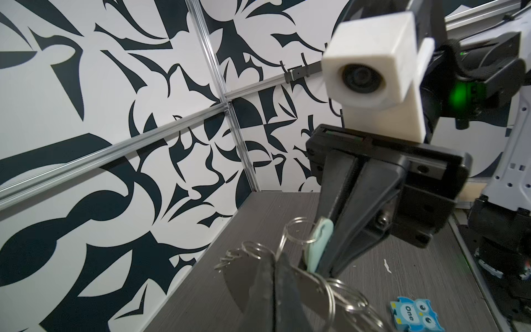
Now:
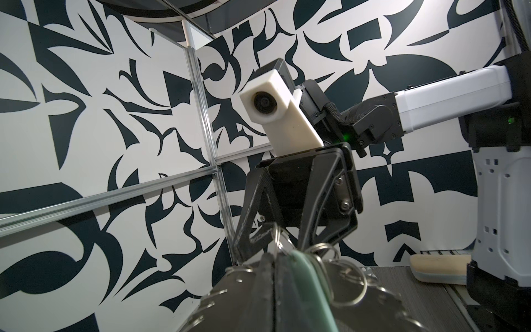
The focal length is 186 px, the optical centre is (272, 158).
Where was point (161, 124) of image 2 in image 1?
[164, 60]
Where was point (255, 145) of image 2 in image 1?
[265, 78]
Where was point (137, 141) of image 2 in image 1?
[144, 84]
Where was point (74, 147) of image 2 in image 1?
[87, 97]
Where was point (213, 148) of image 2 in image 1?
[221, 83]
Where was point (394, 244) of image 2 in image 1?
hidden
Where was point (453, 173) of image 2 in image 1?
hidden
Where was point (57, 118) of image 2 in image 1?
[60, 68]
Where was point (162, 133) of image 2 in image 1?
[166, 71]
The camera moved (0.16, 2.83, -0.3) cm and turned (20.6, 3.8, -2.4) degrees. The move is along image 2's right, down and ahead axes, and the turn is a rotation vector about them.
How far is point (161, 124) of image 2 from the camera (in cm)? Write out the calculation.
In image 1: (164, 60)
Lens distortion: small
Without the rotation = (164, 60) rotated by (-20.6, -3.8, 2.4) degrees = (163, 128)
Disparity in y = 128 - 124 = 4 px, too small to triangulate
Estimated depth ≈ 66.1 cm
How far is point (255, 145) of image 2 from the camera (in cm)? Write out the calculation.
In image 1: (265, 78)
Lens distortion: small
Without the rotation = (265, 78) rotated by (-20.6, -3.8, 2.4) degrees = (255, 149)
Disparity in y = 149 - 145 = 4 px, too small to triangulate
Estimated depth ≈ 79.0 cm
